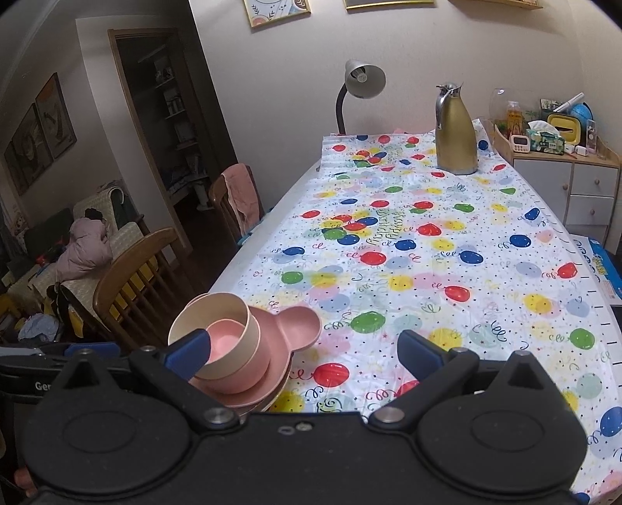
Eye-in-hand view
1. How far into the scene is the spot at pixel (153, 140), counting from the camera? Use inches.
About 117.0 in.
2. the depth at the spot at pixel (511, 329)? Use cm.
Roughly 33.4 cm.
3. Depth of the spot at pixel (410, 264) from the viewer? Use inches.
It's roughly 19.9 in from the lens.
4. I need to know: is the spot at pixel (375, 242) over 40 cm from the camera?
Yes.
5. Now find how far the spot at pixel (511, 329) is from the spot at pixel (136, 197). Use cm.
Somewhere around 231.7 cm.
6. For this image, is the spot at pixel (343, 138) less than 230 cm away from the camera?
Yes.
